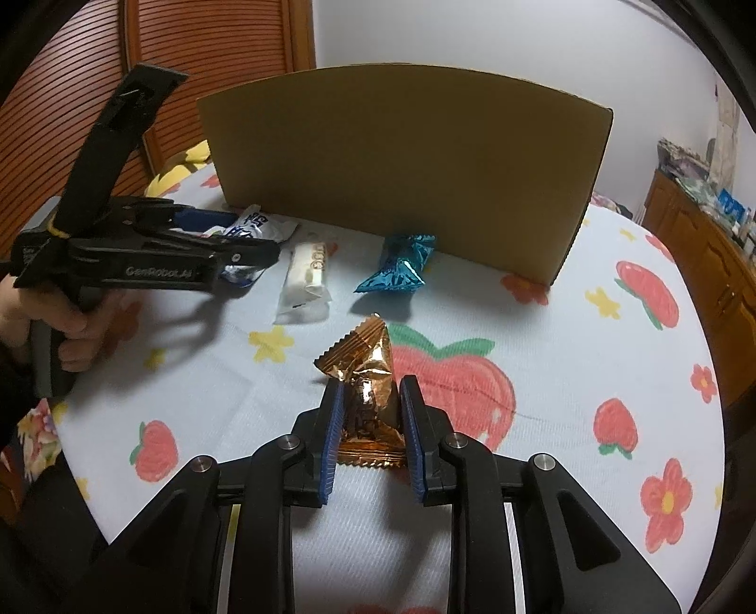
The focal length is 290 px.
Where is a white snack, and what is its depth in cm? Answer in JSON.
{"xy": [305, 297], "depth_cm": 16.1}
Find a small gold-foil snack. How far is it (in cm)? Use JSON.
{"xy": [358, 361], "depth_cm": 12.1}
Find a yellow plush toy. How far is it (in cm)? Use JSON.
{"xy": [195, 158], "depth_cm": 53.8}
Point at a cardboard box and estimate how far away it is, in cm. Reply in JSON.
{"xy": [486, 163], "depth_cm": 13.1}
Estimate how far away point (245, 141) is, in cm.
19.0
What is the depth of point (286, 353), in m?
0.145
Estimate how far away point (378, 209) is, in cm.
19.2
